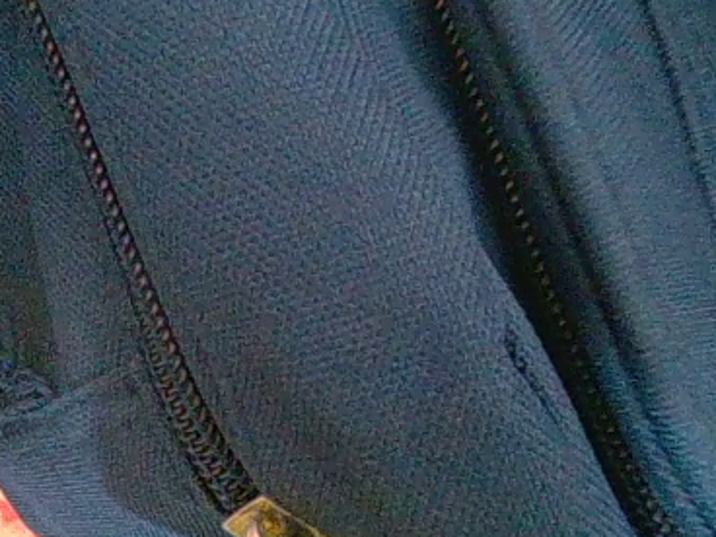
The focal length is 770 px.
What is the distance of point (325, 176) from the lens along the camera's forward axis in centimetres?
8.2

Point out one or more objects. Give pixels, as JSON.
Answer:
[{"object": "bag", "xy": [446, 162]}]

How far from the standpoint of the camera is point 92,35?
0.259 ft

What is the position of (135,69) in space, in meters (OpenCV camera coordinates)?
(-0.023, -0.021, 0.079)

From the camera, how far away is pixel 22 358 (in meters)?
0.096

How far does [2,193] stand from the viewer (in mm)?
102

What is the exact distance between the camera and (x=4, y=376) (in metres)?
0.095

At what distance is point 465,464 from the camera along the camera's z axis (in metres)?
0.081

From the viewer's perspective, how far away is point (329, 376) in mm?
82

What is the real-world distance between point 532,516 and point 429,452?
0.041ft

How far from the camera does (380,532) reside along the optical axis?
0.083 m

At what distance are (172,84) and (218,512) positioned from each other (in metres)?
0.052

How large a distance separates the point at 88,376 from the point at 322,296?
3.6cm

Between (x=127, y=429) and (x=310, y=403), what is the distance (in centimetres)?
2.8

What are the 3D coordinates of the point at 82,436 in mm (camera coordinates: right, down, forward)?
(-36, 22, 96)
